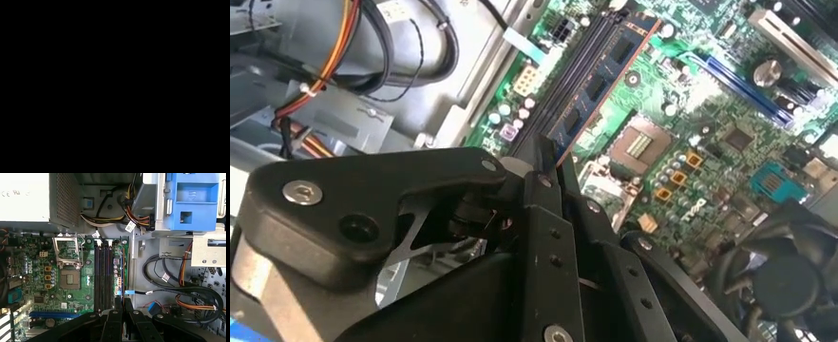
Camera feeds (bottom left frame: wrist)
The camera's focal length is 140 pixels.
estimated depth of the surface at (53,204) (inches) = 5.8
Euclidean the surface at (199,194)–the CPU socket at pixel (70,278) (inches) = 10.1
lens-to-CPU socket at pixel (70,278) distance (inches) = 11.4
